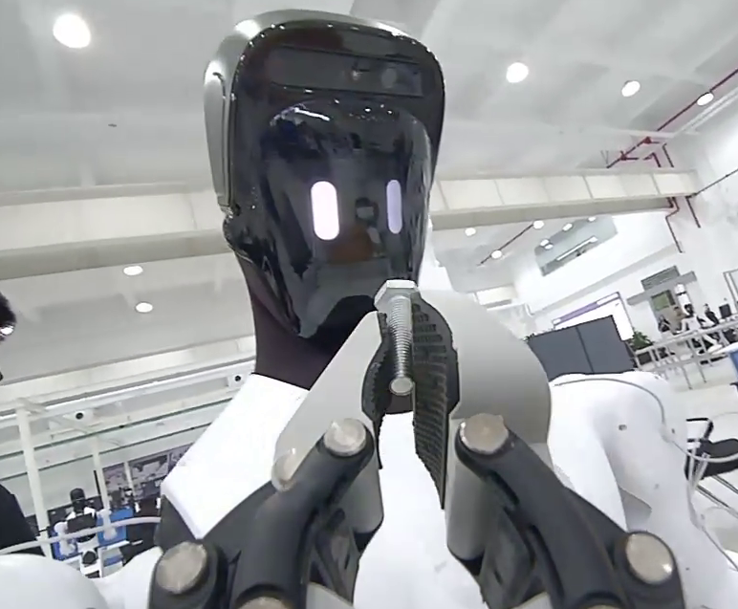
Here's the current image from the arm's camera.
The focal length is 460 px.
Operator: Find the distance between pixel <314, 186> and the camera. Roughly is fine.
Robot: about 12 in
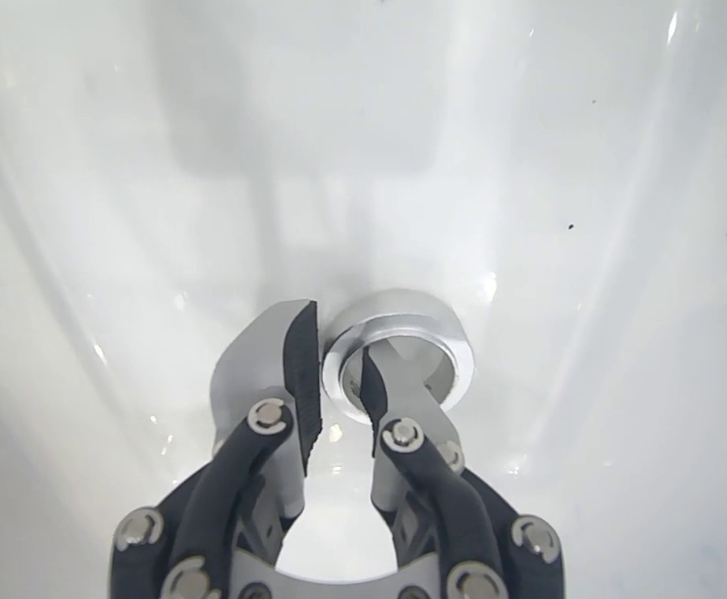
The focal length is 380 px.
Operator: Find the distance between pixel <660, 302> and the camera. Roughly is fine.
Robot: about 5 in
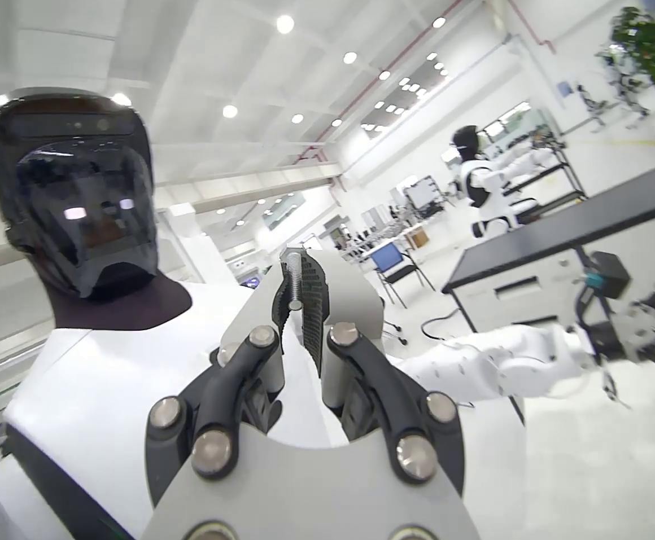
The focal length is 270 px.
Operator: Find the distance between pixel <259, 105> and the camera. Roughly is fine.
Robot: about 202 in
